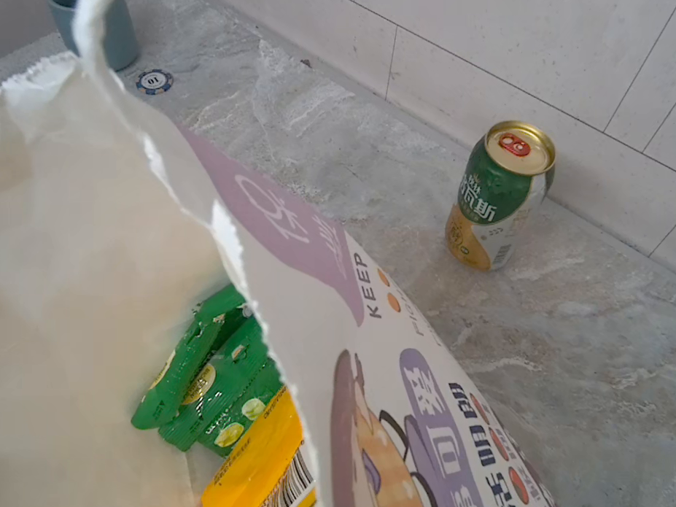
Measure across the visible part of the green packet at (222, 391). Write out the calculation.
True span ≈ 3.4 cm
Edge pixels: (200, 370), (239, 406)
Apparent span = √((239 − 200)² + (406 − 370)²) = 53 px
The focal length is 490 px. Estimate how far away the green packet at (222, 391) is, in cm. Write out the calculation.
Depth = focal length × true span ÷ apparent span = 490 × 3.4 ÷ 53 = 31.4 cm
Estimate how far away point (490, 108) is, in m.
0.515
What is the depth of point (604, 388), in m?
0.399
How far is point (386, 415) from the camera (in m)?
0.154
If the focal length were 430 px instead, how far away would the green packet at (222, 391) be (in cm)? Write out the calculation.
Depth = focal length × true span ÷ apparent span = 430 × 3.4 ÷ 53 = 27.6 cm
